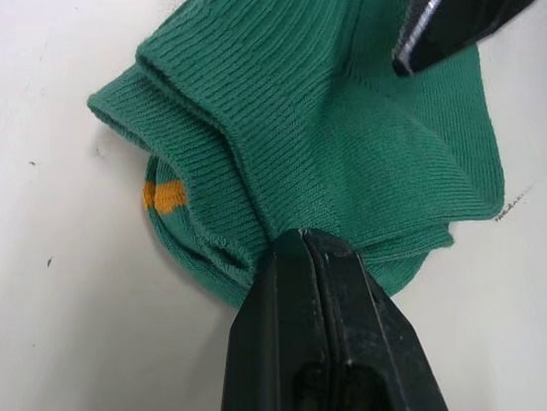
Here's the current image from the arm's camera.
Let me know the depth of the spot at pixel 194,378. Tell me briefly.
0.090 m or so.
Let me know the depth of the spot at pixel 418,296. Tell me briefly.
0.106 m or so.
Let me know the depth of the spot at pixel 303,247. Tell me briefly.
0.082 m or so.
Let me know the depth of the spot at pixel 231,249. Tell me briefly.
0.086 m or so.
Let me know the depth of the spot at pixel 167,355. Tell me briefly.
0.092 m or so.
